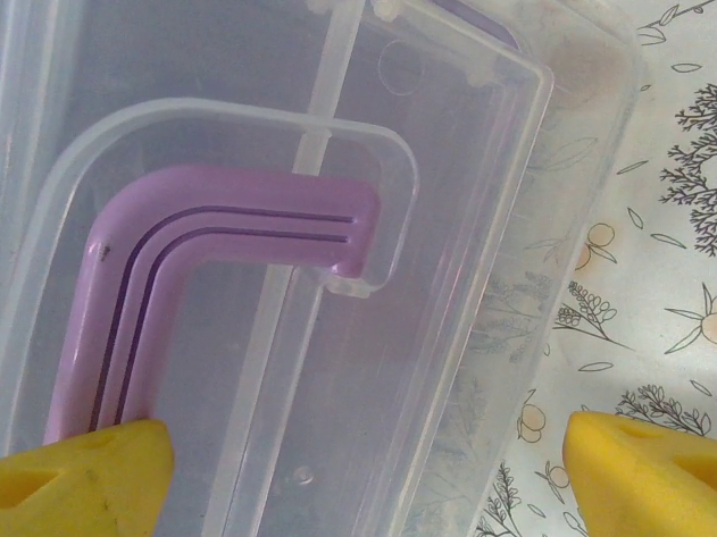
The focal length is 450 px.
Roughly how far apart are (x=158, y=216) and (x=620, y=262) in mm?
137

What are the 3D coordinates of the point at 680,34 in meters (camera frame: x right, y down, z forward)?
(0.100, -0.073, 0.136)

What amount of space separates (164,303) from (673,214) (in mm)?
142

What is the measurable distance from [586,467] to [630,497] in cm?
1.3

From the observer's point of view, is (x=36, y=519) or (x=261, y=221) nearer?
(x=36, y=519)

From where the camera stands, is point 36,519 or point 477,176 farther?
point 477,176

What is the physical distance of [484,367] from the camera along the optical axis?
0.174 metres

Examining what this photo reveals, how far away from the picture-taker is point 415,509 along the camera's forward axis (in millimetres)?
194

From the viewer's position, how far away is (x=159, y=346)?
7.9cm

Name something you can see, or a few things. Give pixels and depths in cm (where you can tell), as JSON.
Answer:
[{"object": "lid", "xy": [449, 223]}, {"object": "purple handle", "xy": [200, 246], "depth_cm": 7.8}]

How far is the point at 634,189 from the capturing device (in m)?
0.141

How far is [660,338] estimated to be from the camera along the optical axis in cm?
13.2

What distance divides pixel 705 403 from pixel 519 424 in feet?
0.189

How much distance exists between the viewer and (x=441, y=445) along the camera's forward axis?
187mm

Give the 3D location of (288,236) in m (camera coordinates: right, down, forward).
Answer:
(-0.013, -0.006, 0.084)

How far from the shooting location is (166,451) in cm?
9.3

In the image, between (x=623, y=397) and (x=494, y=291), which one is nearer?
(x=623, y=397)

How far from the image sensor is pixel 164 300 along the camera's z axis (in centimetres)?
7.8
